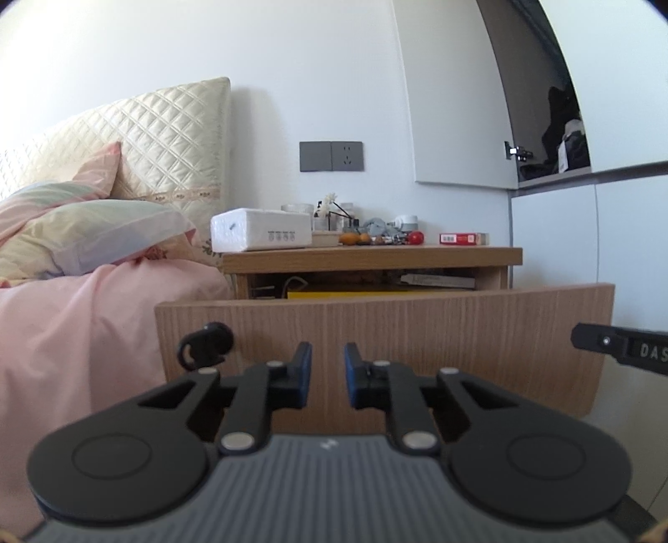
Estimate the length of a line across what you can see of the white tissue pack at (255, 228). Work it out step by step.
Physical size ~ 16.1 cm
Opposite edges: (211, 231), (311, 226)
Size in pixels = sqrt((311 - 211)**2 + (231 - 226)**2) = 100 px
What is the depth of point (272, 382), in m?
0.097
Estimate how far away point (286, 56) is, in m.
0.755
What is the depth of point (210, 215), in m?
0.675
